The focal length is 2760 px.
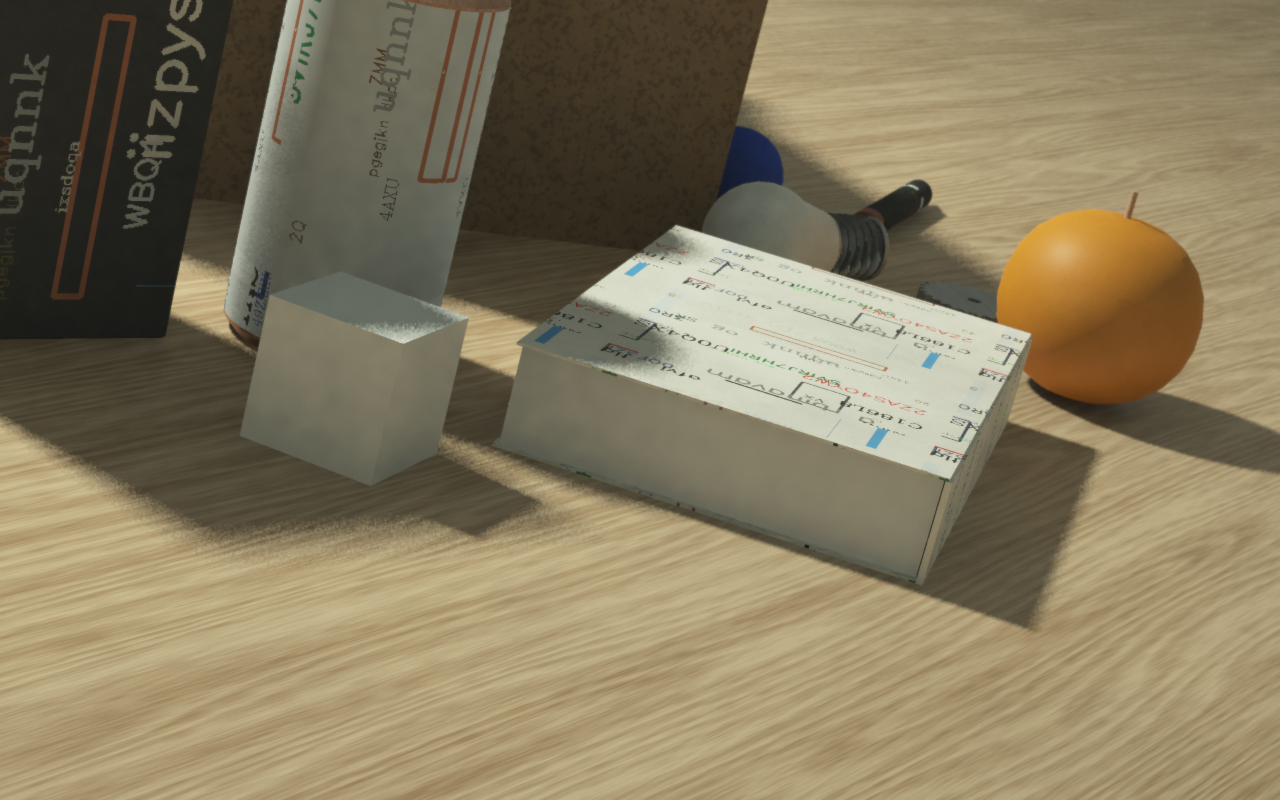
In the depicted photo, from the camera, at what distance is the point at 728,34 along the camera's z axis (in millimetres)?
1054

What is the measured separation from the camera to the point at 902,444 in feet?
2.629

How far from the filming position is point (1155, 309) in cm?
98.4

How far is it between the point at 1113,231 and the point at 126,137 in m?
0.375

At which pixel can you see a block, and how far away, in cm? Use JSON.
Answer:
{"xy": [353, 376], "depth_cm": 75.3}

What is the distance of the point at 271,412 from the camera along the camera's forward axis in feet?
2.508

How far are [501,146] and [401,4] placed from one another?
229 mm

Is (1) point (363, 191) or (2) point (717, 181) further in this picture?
(2) point (717, 181)

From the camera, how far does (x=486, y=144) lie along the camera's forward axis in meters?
1.029

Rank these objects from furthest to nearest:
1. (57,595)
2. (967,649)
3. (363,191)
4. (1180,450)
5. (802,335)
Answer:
(1180,450) > (802,335) > (363,191) > (967,649) > (57,595)

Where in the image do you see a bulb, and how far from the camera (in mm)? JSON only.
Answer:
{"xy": [799, 230], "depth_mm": 1024}

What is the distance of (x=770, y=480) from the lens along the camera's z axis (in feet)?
2.614

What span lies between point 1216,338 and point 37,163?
57.2 cm

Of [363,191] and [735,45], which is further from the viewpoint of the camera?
[735,45]

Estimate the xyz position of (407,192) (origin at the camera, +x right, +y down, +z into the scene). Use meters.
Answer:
(-0.070, -0.062, 0.825)

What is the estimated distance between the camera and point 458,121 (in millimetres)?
827

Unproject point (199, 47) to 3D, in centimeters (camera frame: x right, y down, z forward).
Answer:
(-12.8, -10.2, 80.1)

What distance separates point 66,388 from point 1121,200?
76.4 centimetres

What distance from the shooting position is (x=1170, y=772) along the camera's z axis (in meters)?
0.704
